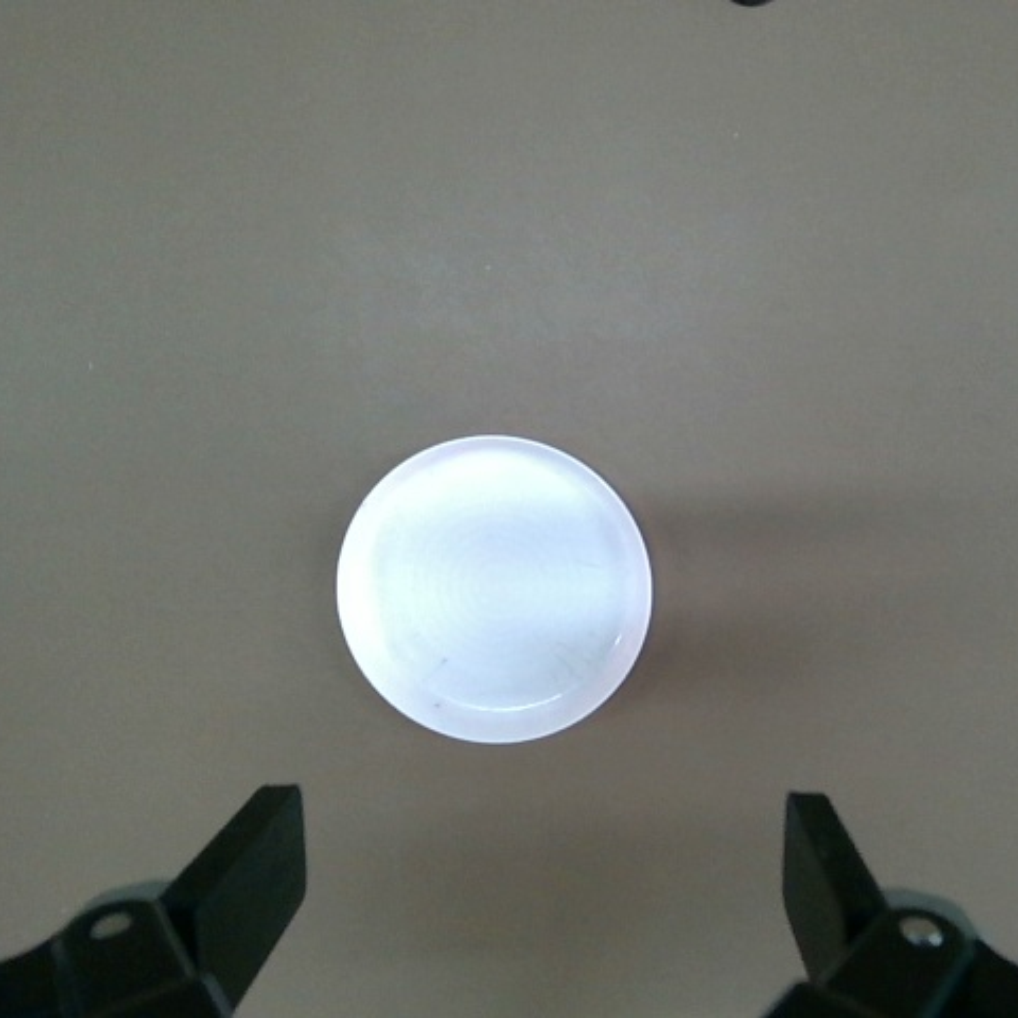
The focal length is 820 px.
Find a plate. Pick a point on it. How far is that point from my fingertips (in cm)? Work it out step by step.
Where the fingertips would meet: pixel (551, 811), depth: about 16.4 cm
Plate: pixel (495, 571), depth: about 49.6 cm
Forward = object depth - fingertip depth = 49.6 - 16.4 = 33.2 cm
Right of the fingertips: about -5.6 cm
Down from the fingertips: about -2.4 cm
Straight-line distance = sqrt(forward^2 + right^2 + down^2) = sqrt(33.2^2 + (-5.6)^2 + (-2.4)^2) = 33.8 cm
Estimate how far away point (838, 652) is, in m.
0.505
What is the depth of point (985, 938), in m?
0.527
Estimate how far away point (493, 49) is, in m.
0.459
